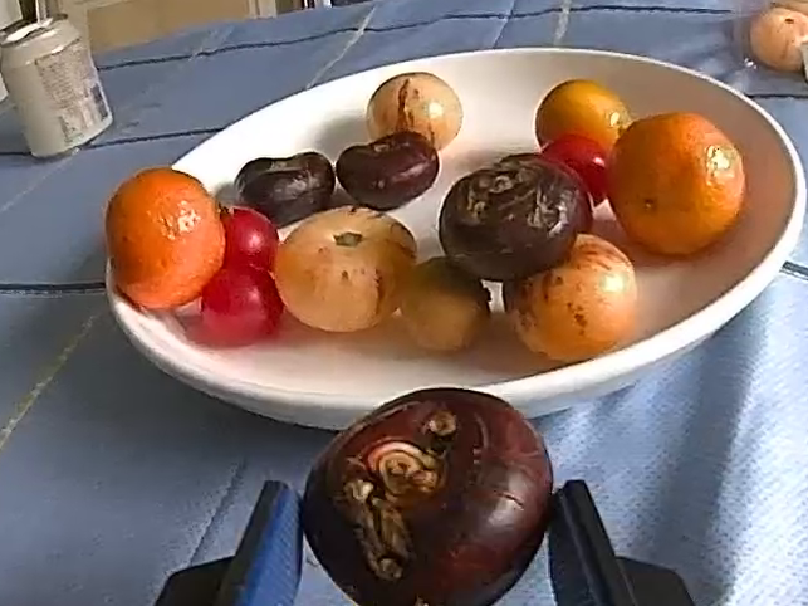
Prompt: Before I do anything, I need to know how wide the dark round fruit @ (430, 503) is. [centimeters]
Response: Best guess: 4.0 cm.

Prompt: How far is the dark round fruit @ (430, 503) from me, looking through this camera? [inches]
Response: Somewhere near 4.5 in.

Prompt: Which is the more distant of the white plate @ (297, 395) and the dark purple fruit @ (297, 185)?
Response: The farther one is the dark purple fruit.

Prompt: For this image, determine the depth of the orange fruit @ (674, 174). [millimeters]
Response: Approximately 236 mm.

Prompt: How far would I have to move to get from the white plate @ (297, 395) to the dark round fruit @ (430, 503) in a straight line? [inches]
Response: About 3.3 in, straight-line.

